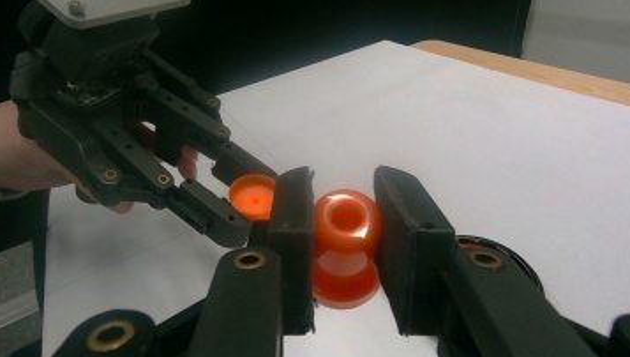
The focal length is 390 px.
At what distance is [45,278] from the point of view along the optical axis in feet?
0.880

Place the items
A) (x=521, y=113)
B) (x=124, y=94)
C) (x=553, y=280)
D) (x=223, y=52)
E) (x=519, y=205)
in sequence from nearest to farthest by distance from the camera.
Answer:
(x=124, y=94) → (x=553, y=280) → (x=519, y=205) → (x=521, y=113) → (x=223, y=52)

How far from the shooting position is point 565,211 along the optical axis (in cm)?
26.0

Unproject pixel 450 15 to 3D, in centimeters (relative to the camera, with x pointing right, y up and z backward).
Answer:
(42.2, 50.9, -119.3)

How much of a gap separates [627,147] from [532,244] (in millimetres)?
149

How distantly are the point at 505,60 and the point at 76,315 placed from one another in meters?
0.553

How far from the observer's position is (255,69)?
77.4 cm

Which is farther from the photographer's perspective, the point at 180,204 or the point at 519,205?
the point at 519,205

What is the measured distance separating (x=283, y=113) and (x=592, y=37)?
4.918ft

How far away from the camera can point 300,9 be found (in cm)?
80.5

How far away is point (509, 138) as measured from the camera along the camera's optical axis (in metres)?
0.340

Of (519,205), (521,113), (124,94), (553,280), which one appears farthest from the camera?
(521,113)

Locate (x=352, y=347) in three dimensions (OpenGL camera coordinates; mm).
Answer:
(19, -87, -199)

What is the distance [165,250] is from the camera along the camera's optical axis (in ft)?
0.912

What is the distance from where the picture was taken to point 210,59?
28.28 inches

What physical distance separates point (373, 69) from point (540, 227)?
1.047 ft

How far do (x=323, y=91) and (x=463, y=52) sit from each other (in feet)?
0.793

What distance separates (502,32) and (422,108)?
1.290 meters

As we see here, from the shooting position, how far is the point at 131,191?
17.4cm

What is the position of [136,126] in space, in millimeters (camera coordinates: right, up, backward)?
(-107, 31, -229)

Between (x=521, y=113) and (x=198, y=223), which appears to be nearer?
(x=198, y=223)

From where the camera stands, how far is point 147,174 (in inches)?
6.77

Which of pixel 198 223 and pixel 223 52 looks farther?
pixel 223 52
